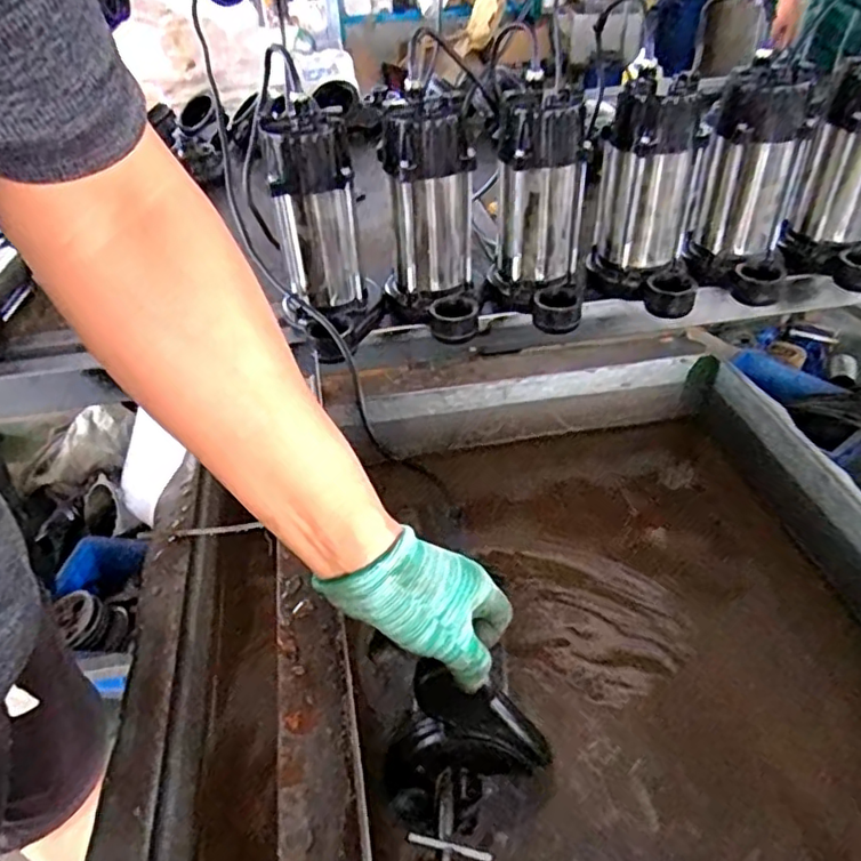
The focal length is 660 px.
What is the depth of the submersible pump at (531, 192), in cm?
74.9
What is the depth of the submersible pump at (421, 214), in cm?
73.7
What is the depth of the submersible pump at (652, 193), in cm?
76.2
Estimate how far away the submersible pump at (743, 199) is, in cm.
79.6
